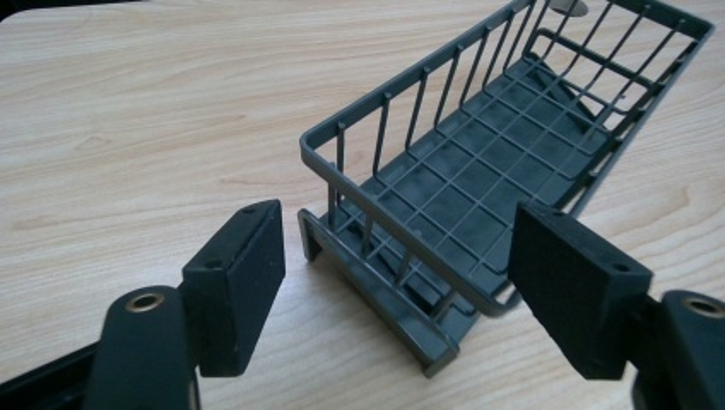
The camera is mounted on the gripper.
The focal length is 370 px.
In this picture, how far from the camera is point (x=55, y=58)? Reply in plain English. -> Close to 29.8 cm.
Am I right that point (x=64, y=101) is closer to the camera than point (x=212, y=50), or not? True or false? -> true
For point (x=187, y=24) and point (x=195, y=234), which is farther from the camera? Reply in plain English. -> Point (x=187, y=24) is further away.
